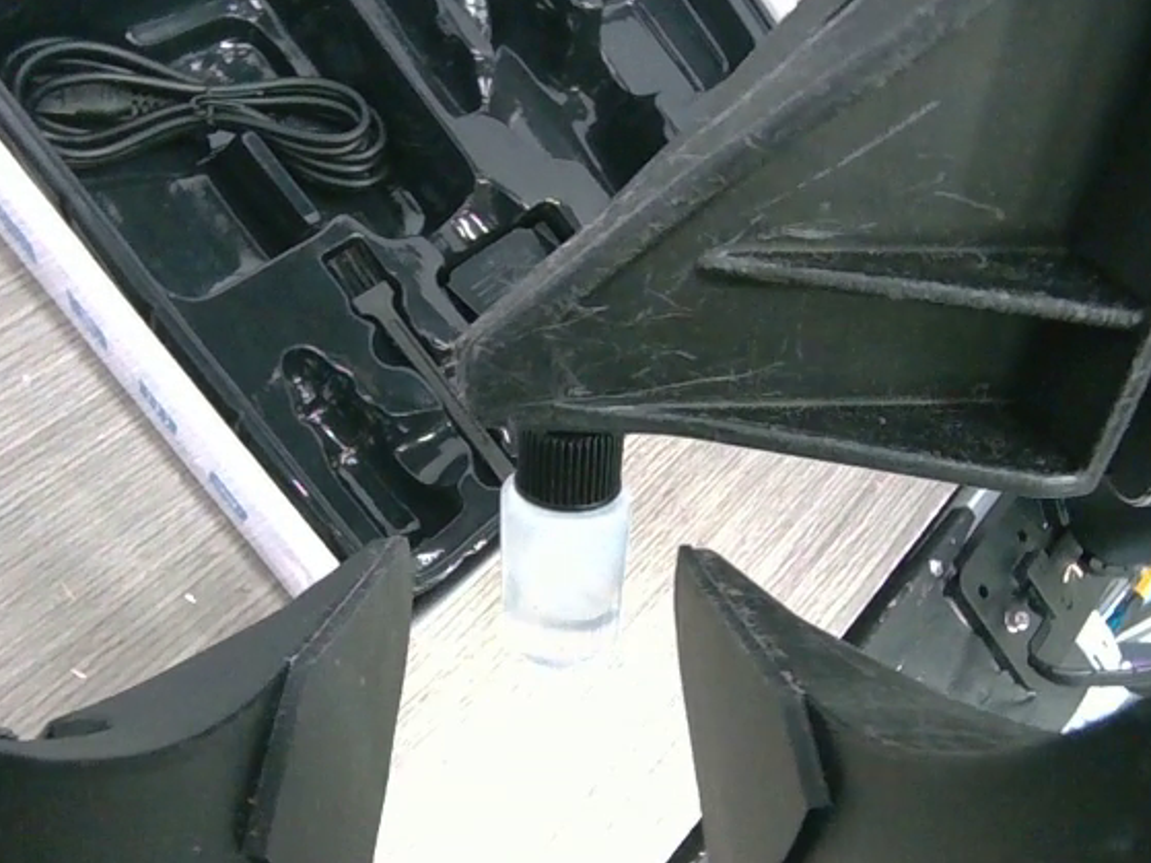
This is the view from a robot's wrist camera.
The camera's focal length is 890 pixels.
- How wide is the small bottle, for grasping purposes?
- 1.9 centimetres.
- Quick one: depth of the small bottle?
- 13.0 centimetres.
